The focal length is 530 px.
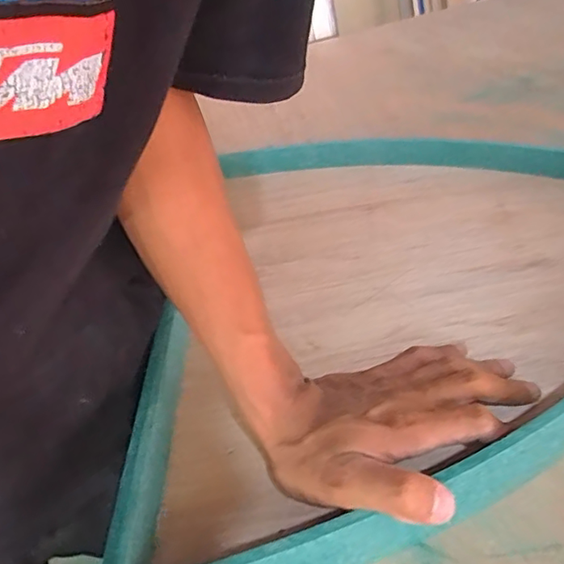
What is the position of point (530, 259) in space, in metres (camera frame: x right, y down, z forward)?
(0.216, -0.019, 0.448)

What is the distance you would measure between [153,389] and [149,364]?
0.027 m

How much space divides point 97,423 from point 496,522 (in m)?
0.272

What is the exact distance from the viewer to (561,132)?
626 millimetres

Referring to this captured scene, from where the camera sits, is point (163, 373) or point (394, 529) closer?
point (394, 529)

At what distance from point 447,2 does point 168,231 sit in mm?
1916

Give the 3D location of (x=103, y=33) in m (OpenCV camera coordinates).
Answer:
(-0.066, -0.092, 0.195)

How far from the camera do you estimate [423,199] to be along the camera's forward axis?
1.809ft

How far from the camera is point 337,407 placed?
13.31 inches

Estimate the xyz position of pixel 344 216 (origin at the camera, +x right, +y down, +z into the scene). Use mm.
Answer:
(68, -72, 569)

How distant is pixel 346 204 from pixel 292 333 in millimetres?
204

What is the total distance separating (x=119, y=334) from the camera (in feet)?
1.315

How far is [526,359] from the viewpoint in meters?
0.372

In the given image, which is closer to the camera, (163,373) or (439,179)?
(163,373)

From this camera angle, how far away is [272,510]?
34.5 centimetres

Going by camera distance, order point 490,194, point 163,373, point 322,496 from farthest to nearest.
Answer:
point 490,194, point 163,373, point 322,496

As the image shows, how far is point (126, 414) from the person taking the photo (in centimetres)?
41.6

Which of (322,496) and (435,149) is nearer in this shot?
(322,496)

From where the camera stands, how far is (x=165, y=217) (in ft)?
1.114

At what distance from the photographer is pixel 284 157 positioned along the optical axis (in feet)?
2.106

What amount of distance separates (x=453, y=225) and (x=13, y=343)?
37.9 centimetres

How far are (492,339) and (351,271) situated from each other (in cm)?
14.4

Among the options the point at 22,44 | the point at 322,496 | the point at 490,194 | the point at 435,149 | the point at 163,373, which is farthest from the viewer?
the point at 435,149
